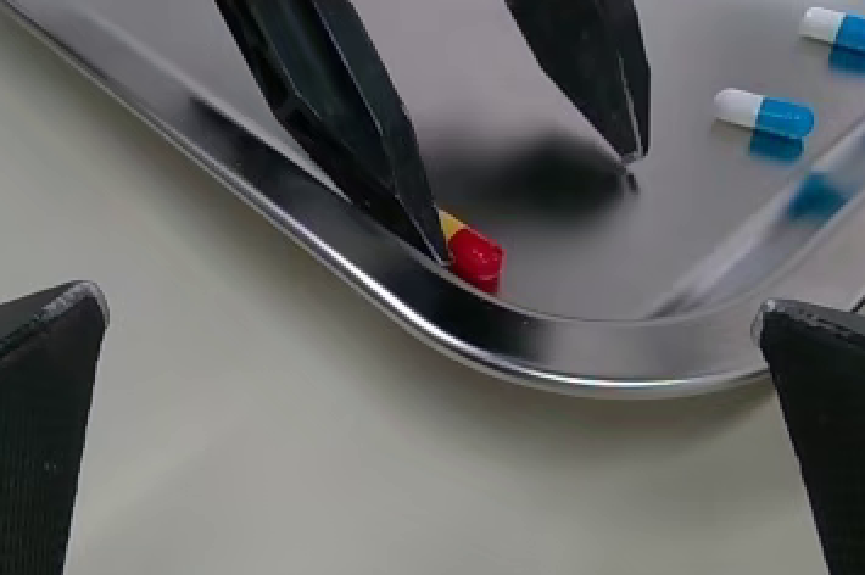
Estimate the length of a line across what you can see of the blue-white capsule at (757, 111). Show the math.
Real size ≈ 2.2 cm
Edges: (715, 101), (814, 125)
Apparent size = √((814 − 715)² + (125 − 101)²) = 102 px
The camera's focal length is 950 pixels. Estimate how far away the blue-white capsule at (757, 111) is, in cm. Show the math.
Distance = focal length × real size / apparent size = 950 × 2.2 / 102 = 20.5 cm
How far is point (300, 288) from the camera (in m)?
0.19
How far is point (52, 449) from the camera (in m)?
0.09
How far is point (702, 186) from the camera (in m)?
0.20
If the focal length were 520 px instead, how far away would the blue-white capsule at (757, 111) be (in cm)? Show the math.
Distance = focal length × real size / apparent size = 520 × 2.2 / 102 = 11.2 cm
